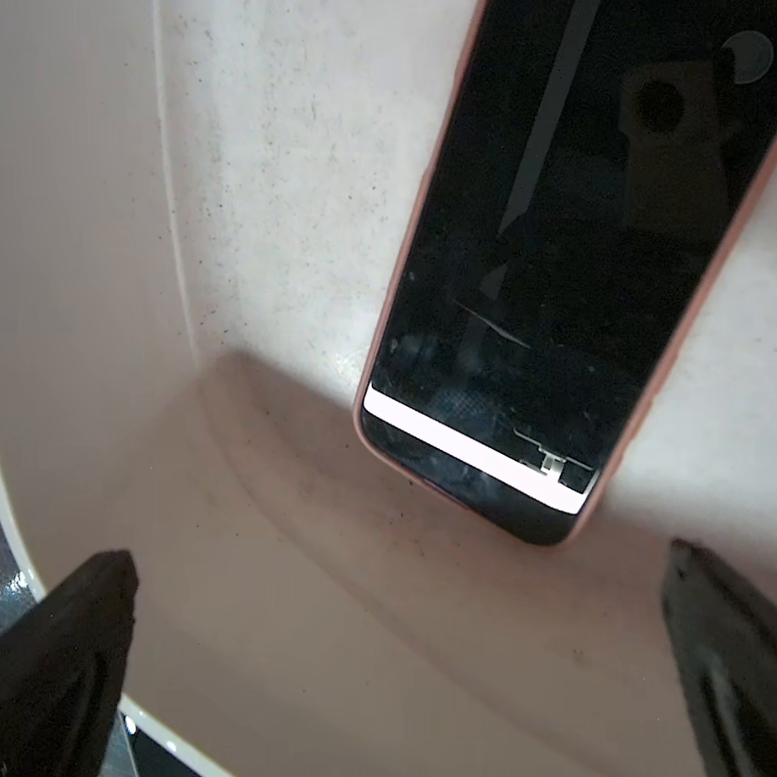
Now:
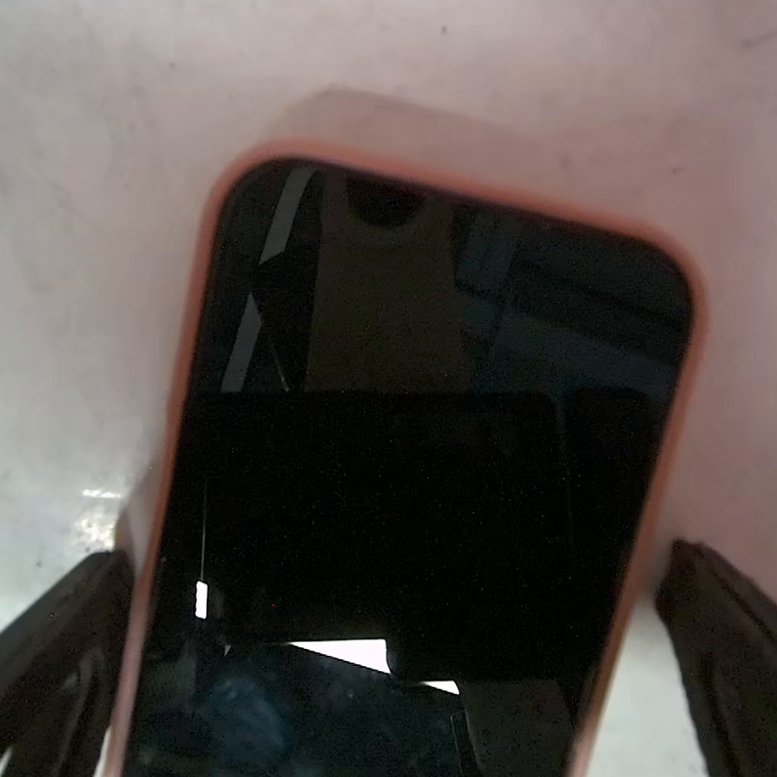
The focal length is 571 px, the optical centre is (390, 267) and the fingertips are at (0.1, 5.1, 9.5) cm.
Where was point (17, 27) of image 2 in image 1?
out of view
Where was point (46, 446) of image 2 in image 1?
[353, 127]
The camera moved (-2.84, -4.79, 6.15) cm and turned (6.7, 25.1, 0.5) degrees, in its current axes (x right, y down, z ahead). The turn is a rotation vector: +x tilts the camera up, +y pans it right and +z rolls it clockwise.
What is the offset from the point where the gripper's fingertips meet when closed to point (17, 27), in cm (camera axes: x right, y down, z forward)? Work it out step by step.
Same point in image 1: out of view, so can't triangulate
Depth by eye ≈ 8.6 cm
Right of the camera ≈ -5.6 cm
Down from the camera ≈ -3.4 cm
Offset = (right, down, depth) - fingertips = (-5.6, -3.4, 8.6) - (0.1, 5.1, 9.5) = (-5.7, -8.5, -0.9) cm
Between the fingers? no
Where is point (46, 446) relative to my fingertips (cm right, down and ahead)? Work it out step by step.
Same point in image 1: (353, 127)
Lens distortion: small, but non-square pixels can throw off triangulation
Depth by eye ≈ 9.6 cm
Right of the camera ≈ -5.8 cm
Down from the camera ≈ 2.8 cm
Offset = (right, down, depth) - fingertips = (-5.8, 2.8, 9.6) - (0.1, 5.1, 9.5) = (-5.9, -2.3, 0.1) cm
Between the fingers? no
